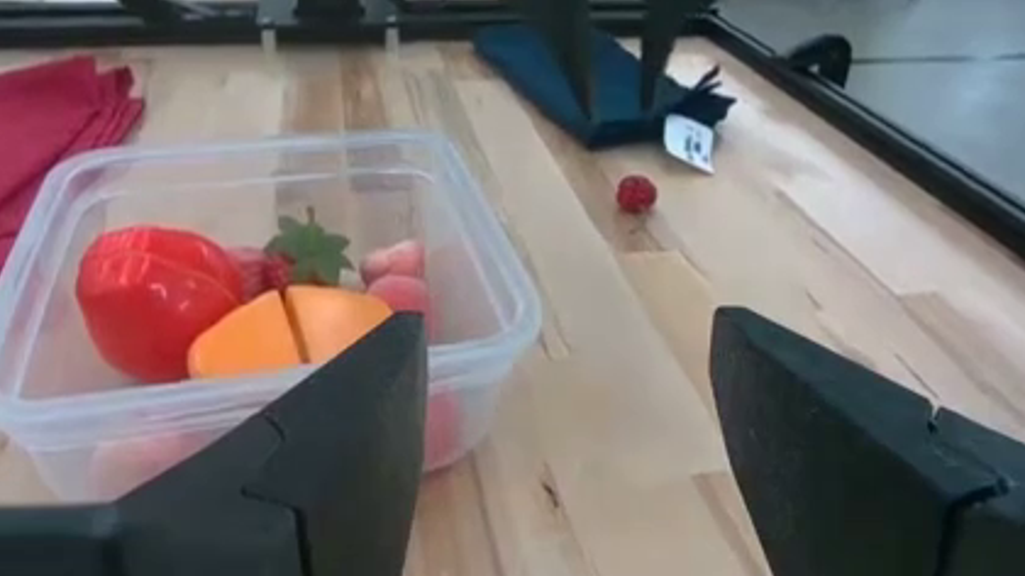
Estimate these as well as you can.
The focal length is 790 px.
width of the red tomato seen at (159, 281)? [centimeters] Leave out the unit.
5.2

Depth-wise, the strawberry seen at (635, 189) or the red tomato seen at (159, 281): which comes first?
red tomato

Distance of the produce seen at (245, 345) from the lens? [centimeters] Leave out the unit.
28.3

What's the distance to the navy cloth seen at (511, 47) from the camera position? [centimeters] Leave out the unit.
67.4

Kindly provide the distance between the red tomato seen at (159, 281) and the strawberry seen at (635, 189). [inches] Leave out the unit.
10.4

